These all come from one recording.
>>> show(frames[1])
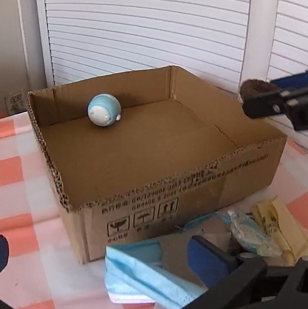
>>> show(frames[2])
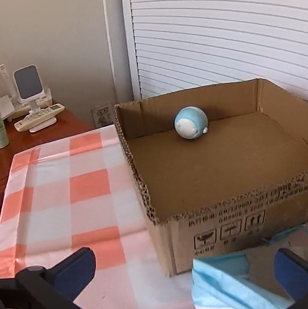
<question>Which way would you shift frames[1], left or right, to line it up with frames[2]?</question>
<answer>right</answer>
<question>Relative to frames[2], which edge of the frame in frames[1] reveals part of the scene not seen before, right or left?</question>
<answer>right</answer>
